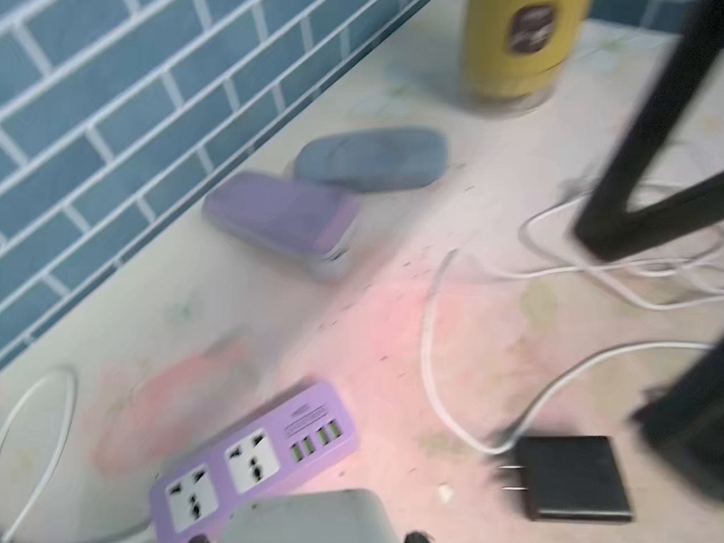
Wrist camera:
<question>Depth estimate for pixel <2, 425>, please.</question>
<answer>The picture puts pixel <2, 425> at a depth of 30.8 centimeters.</answer>
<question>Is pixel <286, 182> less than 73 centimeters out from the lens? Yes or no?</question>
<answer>Yes</answer>
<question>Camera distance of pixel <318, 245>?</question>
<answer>The picture puts pixel <318, 245> at a depth of 34.2 centimeters.</answer>
